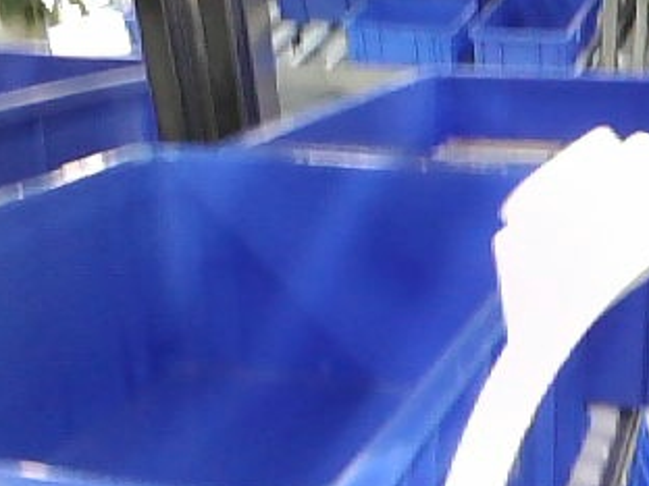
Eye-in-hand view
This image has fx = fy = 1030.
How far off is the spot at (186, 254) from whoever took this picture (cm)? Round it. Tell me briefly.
Looks like 74 cm.

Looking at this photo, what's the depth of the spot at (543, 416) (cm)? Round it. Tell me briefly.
Roughly 52 cm.

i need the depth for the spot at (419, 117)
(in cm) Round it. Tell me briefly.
Around 109 cm.

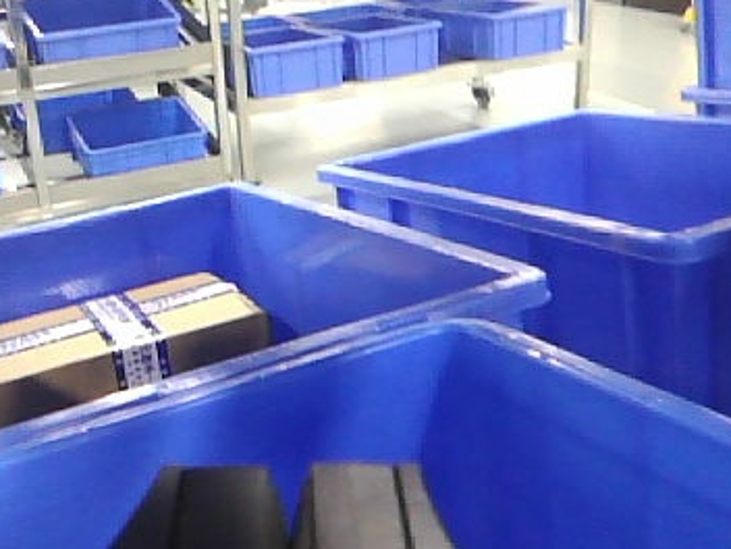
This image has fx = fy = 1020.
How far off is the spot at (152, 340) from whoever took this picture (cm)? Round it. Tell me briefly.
Looks like 80 cm.

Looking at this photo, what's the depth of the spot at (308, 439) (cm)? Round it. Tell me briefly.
Roughly 51 cm.

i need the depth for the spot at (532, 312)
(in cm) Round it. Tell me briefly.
Around 75 cm.

